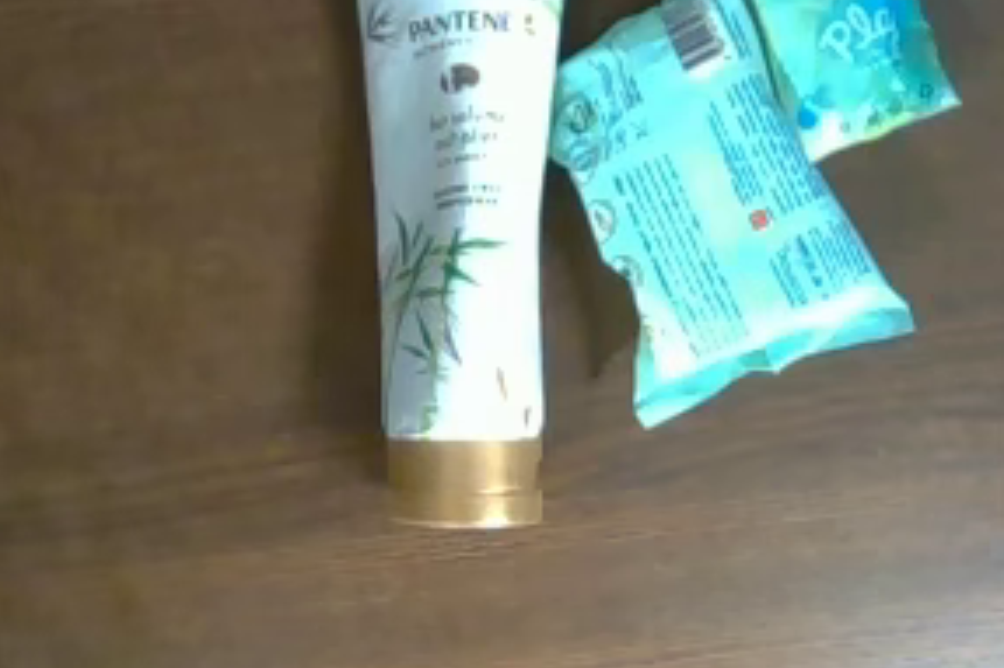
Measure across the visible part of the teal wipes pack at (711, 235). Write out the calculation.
True size ≈ 11.0 cm
Opposite edges: (614, 31), (775, 368)
Size in the image = √((775 - 614)² + (368 - 31)²) = 373 px
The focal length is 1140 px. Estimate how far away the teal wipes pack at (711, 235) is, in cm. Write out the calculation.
Distance = focal length · true size / size in the image = 1140 · 11.0 / 373 = 33.6 cm
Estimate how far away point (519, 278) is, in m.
0.326
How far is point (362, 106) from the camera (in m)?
0.360
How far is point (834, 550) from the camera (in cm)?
38.3
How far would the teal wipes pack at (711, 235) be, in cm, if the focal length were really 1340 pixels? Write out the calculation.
Distance = focal length · true size / size in the image = 1340 · 11.0 / 373 = 39.5 cm
